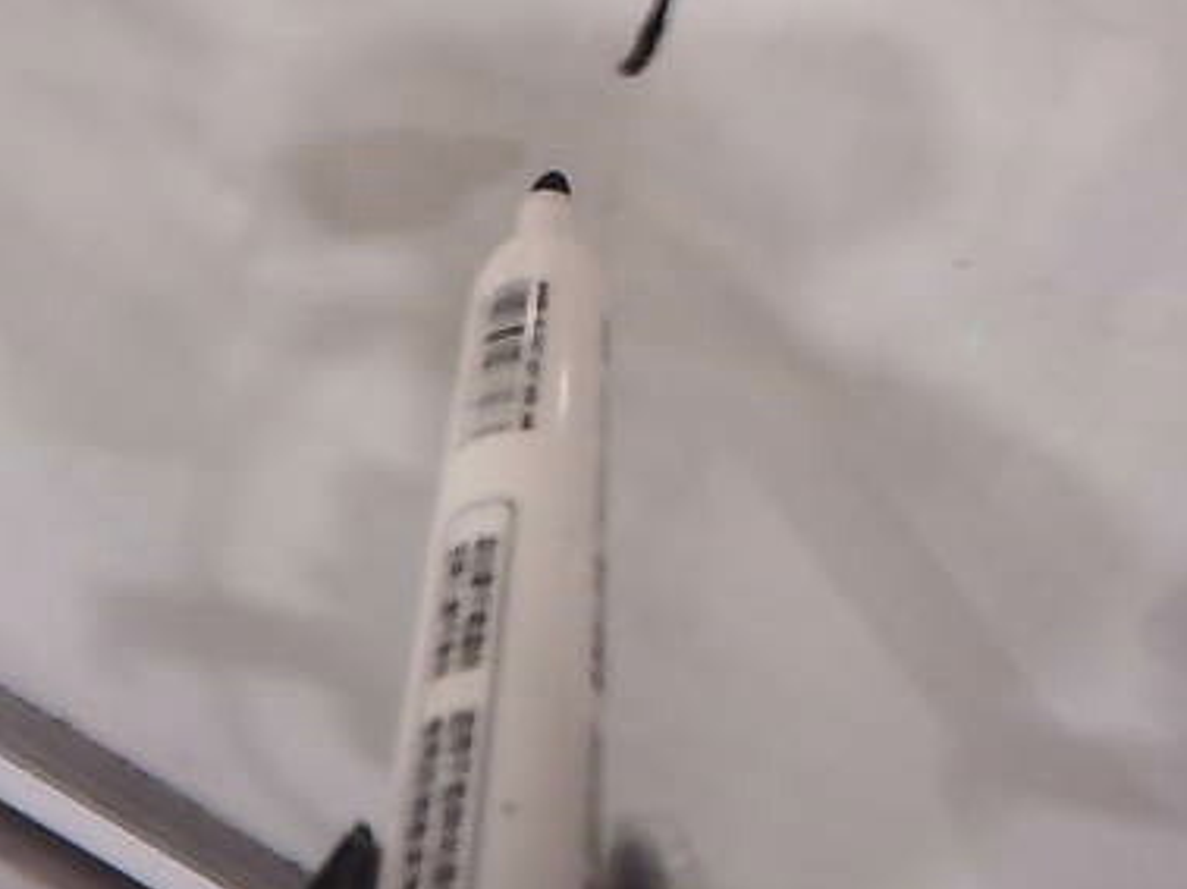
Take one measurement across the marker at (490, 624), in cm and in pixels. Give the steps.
Physical size ≈ 1.4 cm
Edges: (421, 618), (600, 634)
Size in the image = sqrt((600 - 421)^2 + (634 - 618)^2) = 180 px
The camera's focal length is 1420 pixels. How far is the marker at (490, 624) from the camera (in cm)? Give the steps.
Depth = focal length * physical size / size in the image = 1420 * 1.4 / 180 = 11.0 cm
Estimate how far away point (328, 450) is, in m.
0.217
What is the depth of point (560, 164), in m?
0.179
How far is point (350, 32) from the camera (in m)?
0.178
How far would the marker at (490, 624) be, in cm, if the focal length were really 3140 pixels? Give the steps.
Depth = focal length * physical size / size in the image = 3140 * 1.4 / 180 = 24.4 cm
